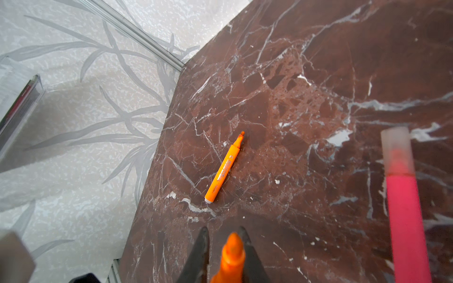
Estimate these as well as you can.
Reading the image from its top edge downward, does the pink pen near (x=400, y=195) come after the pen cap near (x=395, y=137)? yes
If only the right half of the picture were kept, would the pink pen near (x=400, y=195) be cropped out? no
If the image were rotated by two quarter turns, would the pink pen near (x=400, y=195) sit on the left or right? left
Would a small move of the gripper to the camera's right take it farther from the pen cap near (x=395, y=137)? no
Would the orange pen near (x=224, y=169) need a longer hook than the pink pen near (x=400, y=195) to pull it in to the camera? yes
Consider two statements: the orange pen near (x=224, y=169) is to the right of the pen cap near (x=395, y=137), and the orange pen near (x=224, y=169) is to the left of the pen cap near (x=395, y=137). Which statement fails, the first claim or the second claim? the first claim
